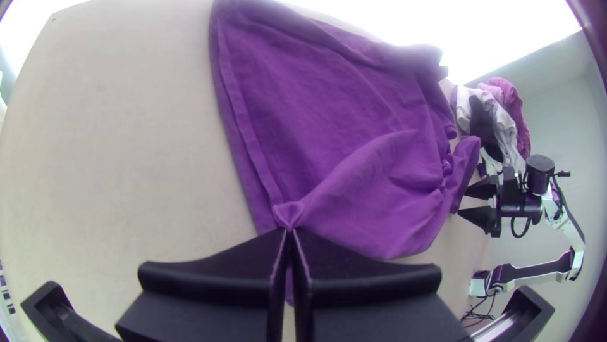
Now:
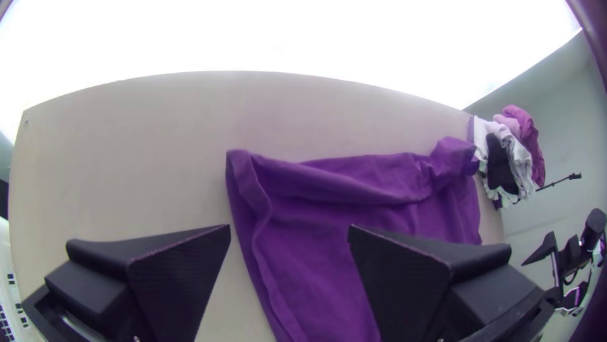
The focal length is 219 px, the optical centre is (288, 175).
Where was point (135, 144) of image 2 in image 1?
[151, 23]
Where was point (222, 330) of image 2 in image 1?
[185, 174]
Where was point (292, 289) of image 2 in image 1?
[264, 138]
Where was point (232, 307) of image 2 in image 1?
[201, 148]
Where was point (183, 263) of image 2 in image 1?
on the gripper
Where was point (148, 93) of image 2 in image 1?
out of view
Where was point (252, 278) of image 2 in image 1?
[226, 122]
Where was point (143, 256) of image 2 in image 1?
on the gripper
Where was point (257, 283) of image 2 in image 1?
[230, 127]
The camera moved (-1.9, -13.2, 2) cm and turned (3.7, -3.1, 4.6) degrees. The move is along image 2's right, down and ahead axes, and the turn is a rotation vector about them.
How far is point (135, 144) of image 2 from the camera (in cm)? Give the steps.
In image 1: (151, 23)
Lens distortion: too large to triangulate
Estimated depth ≈ 18.4 cm
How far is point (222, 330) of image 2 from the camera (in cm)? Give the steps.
In image 1: (185, 174)
Lens distortion: too large to triangulate
Estimated depth ≈ 16.5 cm
